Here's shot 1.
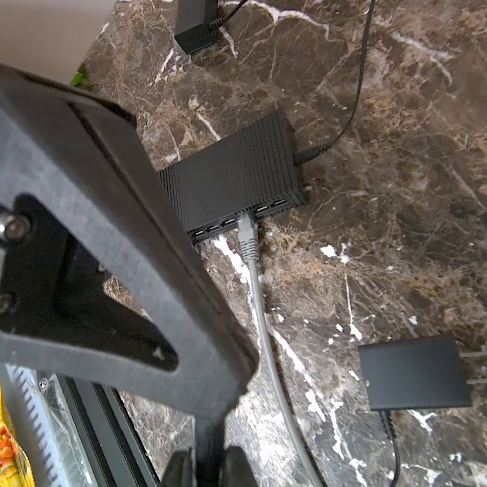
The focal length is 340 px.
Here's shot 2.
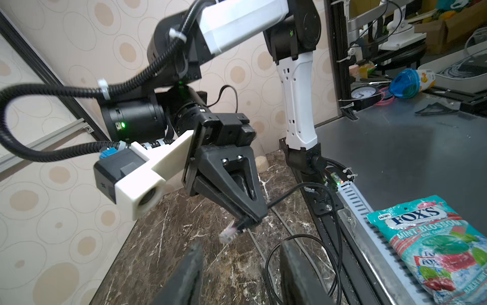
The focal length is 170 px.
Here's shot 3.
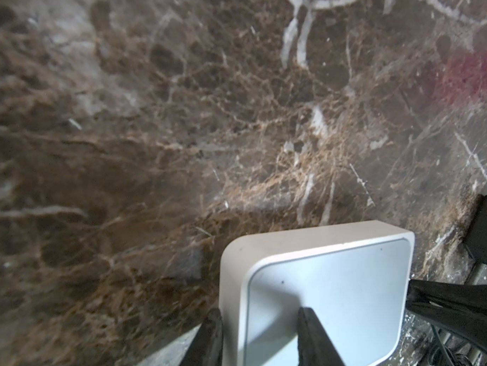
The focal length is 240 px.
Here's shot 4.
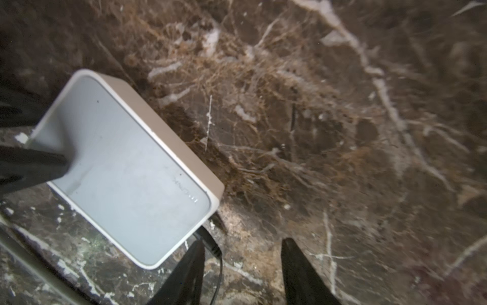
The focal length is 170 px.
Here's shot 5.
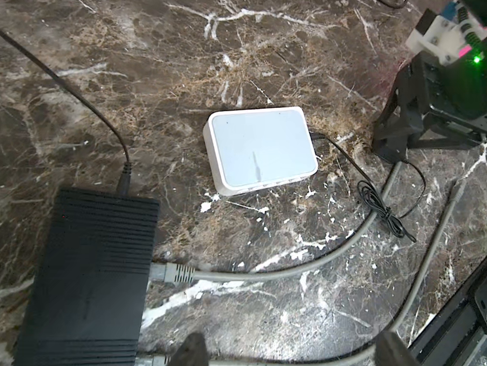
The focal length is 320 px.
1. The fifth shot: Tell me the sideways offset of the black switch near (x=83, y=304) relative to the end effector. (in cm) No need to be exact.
13 cm left
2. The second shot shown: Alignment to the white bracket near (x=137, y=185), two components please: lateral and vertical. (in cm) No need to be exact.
8 cm left and 1 cm up
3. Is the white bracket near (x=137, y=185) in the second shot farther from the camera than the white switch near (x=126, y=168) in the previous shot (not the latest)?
yes
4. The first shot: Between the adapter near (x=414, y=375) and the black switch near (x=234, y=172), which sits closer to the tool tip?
the adapter
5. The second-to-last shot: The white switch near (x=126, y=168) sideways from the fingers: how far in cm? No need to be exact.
7 cm left
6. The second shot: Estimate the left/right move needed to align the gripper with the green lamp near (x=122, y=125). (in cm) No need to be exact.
14 cm left
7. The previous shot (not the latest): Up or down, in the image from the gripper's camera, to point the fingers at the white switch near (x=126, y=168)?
up
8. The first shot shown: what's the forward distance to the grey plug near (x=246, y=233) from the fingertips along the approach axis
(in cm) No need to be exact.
18 cm
